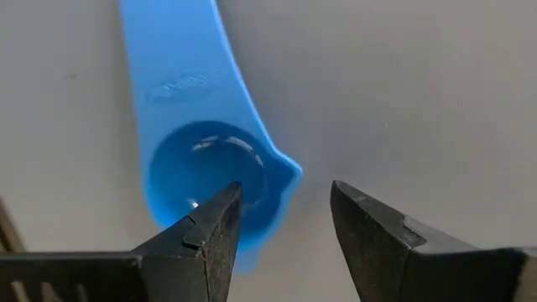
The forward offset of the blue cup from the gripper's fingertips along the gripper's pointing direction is 2cm.
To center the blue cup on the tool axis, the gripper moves 4cm left and 1cm up.
